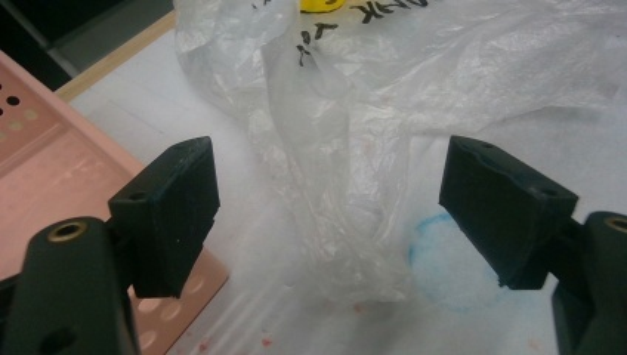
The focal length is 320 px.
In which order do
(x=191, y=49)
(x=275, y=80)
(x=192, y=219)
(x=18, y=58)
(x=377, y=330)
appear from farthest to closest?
(x=18, y=58) > (x=191, y=49) > (x=275, y=80) > (x=377, y=330) > (x=192, y=219)

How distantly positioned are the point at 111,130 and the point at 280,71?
16.0cm

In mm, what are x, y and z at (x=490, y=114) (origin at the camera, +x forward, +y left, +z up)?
(199, -111, 39)

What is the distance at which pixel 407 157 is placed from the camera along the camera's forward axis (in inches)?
7.62

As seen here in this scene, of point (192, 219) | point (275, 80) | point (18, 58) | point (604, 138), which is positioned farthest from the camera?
point (18, 58)

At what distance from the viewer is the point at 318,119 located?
0.230 metres

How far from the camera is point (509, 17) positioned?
0.250m

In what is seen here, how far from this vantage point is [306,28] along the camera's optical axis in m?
0.294

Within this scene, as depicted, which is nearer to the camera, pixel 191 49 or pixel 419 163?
pixel 419 163

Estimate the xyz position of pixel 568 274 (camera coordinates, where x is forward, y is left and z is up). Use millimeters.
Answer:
(65, -53, -20)

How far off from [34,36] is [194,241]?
1.630 metres

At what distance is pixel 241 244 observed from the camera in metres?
0.183

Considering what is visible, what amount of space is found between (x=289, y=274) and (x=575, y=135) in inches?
6.91

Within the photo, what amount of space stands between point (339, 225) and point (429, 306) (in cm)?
6.0

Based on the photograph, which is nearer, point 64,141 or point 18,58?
point 64,141

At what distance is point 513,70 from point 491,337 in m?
0.175

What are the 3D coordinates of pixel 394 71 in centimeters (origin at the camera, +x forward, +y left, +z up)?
(24.1, -6.1, 8.0)

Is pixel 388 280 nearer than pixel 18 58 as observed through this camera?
Yes

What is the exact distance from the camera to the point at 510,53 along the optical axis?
0.226 metres

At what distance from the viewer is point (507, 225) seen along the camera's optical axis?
0.256ft

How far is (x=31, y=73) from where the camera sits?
4.237 ft

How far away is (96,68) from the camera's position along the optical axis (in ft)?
1.343

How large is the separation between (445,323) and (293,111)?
0.167 m
